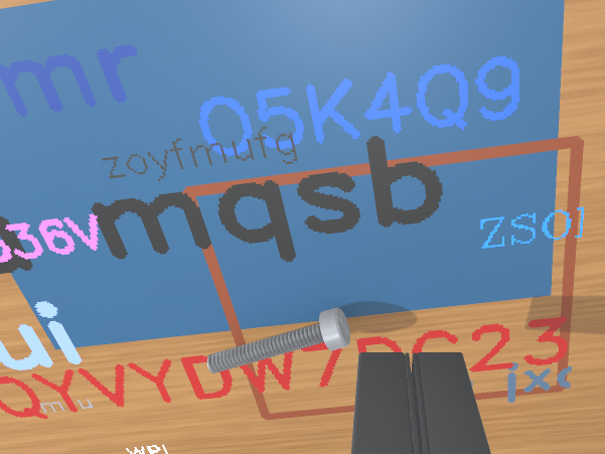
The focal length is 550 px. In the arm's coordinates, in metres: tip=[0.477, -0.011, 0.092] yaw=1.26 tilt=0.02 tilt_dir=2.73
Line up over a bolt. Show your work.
Bolt: at (278, 344)
Spot straight below the gripper: (402, 304)
Error right in the picture ≈ -0.030 m
Error up in the picture ≈ -0.008 m
Picture right, in the arm's axes = (cos(yaw), sin(yaw)) = (cos(1.26), sin(1.26)) = (0.306, 0.952)
Picture up, in the arm's axes = (-sin(yaw), cos(yaw)) = (-0.952, 0.306)
Move = error right · picture right + error up · picture up = -0.030 · (0.306, 0.952) + (-0.008) · (-0.952, 0.306) = (-0.002, -0.031) m
Target = tip + move = (0.477, -0.011) + (-0.002, -0.031) = (0.475, -0.042) m
Distance to move = √((-0.002)² + (-0.031)²) = 0.031 m
Lined up before moving (within 0.02 m)? 0.031 ≥ 0.02, so no
